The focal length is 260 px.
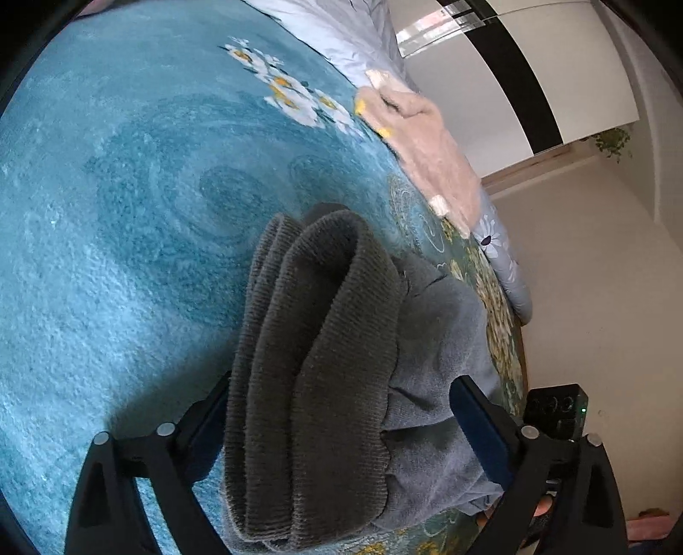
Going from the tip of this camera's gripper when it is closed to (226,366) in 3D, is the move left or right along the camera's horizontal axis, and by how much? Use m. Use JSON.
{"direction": "left", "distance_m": 0.052}

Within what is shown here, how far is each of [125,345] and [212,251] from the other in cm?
6.2

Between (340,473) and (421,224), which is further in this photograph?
(421,224)

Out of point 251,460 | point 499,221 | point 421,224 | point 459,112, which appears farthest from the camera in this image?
point 459,112

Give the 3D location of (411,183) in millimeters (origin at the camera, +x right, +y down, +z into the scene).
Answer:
(108, -192, 390)

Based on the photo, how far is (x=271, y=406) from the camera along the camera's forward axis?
0.263 ft

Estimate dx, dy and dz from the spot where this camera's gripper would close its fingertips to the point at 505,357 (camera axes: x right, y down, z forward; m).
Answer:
(0.408, 0.110, 0.438)

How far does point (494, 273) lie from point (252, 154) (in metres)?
0.830

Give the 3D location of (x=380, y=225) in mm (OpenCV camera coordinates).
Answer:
(36, -76, 256)

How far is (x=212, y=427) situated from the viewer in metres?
0.073

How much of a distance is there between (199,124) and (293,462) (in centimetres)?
19.7

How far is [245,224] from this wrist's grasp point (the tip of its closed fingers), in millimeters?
95

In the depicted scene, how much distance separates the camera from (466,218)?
1.790ft

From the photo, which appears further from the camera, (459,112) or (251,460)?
(459,112)

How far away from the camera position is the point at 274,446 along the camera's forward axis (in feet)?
0.246

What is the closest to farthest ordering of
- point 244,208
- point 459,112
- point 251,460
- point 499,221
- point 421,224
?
1. point 251,460
2. point 244,208
3. point 421,224
4. point 499,221
5. point 459,112

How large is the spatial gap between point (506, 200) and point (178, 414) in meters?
3.745

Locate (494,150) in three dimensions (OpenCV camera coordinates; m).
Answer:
(1.068, -1.076, 1.420)

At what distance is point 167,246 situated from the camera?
0.097 m

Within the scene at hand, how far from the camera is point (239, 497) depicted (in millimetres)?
68

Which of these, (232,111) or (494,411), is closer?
(494,411)

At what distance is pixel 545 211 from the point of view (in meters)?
2.264

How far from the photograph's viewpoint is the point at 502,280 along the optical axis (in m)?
0.796

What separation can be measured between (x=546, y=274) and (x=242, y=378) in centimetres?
274.3

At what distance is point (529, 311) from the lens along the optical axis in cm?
96.5

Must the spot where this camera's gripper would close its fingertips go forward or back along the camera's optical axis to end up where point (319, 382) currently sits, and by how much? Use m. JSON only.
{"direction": "back", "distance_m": 0.043}

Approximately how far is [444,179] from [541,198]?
3032 mm
